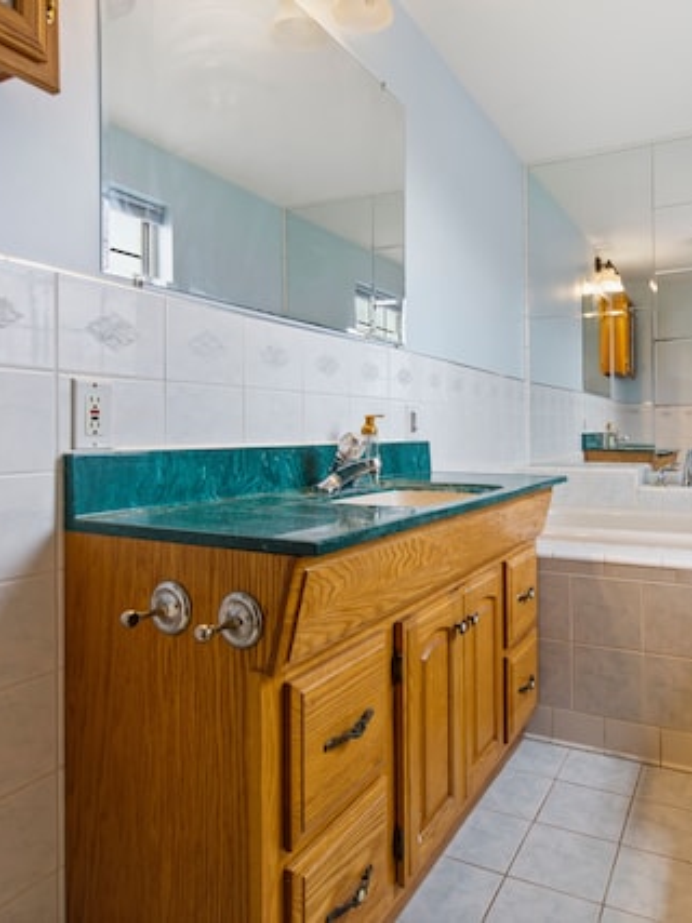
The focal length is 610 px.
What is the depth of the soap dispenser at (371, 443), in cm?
171.2
